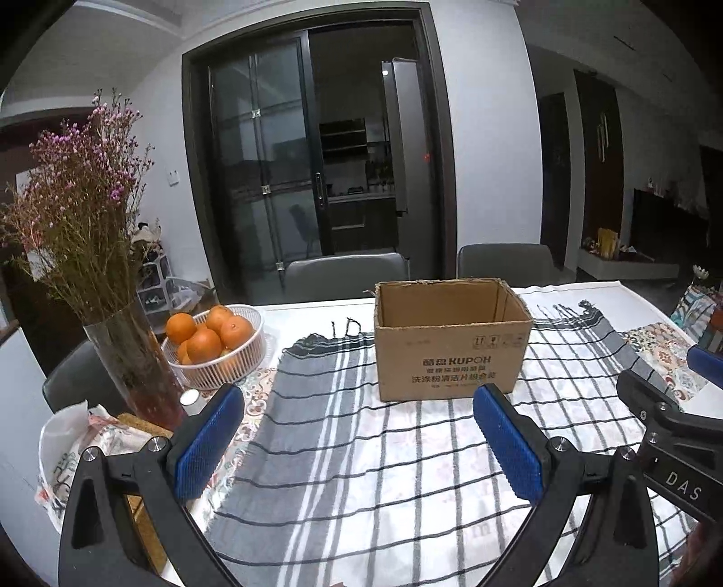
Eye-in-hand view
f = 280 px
1. Of point <316, 277> and point <365, 514>, which one is farther from the camera?
point <316, 277>
2. How far apart, point to point, are point <461, 518> and point <316, 277> (inches)? Digits only.
27.8
3. What distance separates point <576, 440> from point <365, 514> (inches)? Digits only.
12.8
4. Please determine how far apart point <534, 215> and point <211, 352> are. In inches, please. Digits only.
69.4
5. Estimate depth: point <449, 123>. In inches, please. Digits only.
47.1
6. Between point <461, 518> and point <211, 352>, how much farther out is the latter (inches)? Digits only.
8.5
